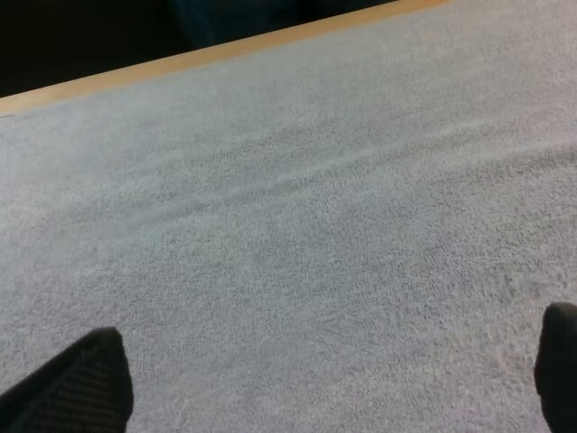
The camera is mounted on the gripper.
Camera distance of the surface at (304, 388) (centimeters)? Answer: 33.6cm
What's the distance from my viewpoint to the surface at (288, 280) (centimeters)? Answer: 39.8cm
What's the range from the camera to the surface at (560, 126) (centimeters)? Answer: 48.3cm
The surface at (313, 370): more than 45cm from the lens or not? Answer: No
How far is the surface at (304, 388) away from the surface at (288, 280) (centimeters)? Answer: 8.7cm
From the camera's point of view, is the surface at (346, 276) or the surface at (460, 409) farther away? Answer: The surface at (346, 276)
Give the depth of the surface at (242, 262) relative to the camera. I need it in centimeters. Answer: 41.6cm
